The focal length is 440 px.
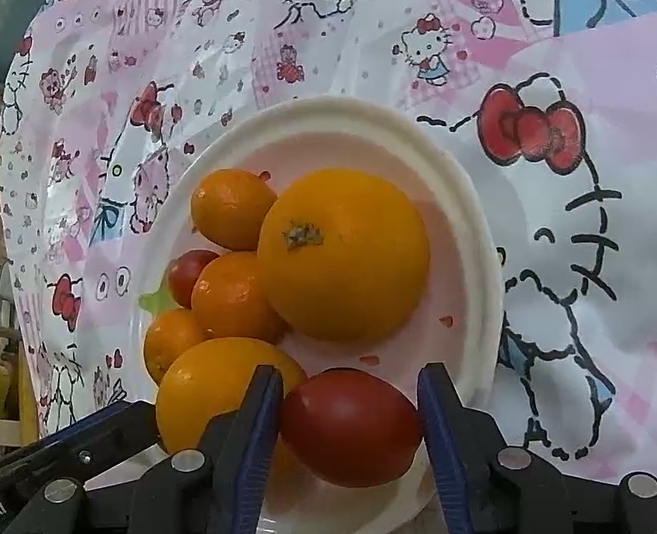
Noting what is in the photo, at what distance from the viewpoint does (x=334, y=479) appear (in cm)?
11.0

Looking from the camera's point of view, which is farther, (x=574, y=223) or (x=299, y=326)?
(x=299, y=326)

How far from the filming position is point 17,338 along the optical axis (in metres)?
1.235

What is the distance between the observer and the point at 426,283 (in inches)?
6.09

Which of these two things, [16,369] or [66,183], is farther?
[16,369]

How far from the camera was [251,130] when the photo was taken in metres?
0.213

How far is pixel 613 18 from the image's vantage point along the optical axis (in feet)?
0.398

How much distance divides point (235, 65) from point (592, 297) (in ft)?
0.722

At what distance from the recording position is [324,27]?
0.215 metres

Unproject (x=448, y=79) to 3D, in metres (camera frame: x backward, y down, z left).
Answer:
(-0.165, -0.076, -0.048)

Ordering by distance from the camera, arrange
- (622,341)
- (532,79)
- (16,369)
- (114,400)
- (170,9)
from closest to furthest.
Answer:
(622,341) → (532,79) → (114,400) → (170,9) → (16,369)

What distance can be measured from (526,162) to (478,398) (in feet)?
0.261

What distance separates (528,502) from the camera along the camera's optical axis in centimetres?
6.1

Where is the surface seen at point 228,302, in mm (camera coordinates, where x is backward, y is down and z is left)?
(-178, 15, 41)

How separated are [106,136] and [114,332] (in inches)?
7.37

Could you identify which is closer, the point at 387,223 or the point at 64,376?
the point at 387,223

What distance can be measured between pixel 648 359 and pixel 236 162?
0.202m

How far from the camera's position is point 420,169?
155 millimetres

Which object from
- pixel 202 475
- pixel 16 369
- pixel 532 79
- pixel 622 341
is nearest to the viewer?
pixel 202 475

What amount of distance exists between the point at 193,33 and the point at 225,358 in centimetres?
27.8

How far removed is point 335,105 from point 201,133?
4.02 inches

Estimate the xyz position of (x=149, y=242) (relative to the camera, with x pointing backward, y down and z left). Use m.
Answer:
(-0.238, -0.014, 0.102)

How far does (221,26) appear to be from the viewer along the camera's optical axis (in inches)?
10.08
